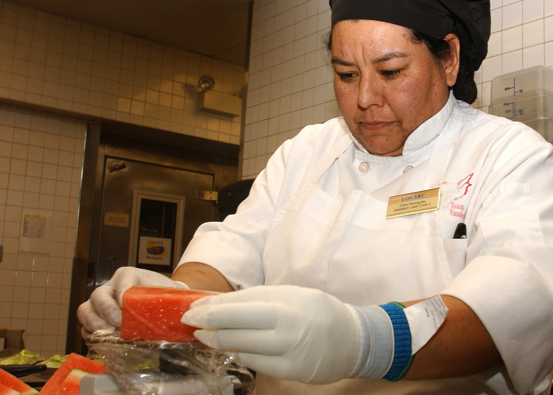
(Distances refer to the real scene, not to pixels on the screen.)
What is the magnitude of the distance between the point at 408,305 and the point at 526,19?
2330 mm

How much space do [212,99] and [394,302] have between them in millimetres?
4673

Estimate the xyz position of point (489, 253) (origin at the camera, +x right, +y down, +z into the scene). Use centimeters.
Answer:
(37, 10, 106)

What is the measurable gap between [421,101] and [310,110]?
2565 millimetres

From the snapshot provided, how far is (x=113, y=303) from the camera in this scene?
1076mm

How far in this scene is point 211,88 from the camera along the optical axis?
559 cm

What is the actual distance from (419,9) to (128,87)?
419 centimetres

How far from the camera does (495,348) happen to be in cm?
98

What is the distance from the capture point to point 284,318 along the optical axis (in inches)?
30.9

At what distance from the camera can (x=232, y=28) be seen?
5055 millimetres

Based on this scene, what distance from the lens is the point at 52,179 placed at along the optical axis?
503 centimetres

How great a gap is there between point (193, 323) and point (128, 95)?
468 cm

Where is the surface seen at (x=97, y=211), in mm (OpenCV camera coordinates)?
(-1419, 114, 5149)

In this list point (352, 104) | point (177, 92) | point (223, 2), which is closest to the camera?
point (352, 104)

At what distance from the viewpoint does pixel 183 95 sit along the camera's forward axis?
5.51 meters

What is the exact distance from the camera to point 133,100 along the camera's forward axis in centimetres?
525

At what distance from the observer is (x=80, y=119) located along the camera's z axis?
517 centimetres

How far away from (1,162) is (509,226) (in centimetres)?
449

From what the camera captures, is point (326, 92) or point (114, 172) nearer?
point (326, 92)

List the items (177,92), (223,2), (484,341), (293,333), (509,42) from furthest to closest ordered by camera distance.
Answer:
(177,92) > (223,2) > (509,42) > (484,341) > (293,333)

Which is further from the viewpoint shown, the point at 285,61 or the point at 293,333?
the point at 285,61

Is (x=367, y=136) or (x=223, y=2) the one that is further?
(x=223, y=2)

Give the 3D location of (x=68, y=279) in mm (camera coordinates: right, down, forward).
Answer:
(-1596, 631, 4998)
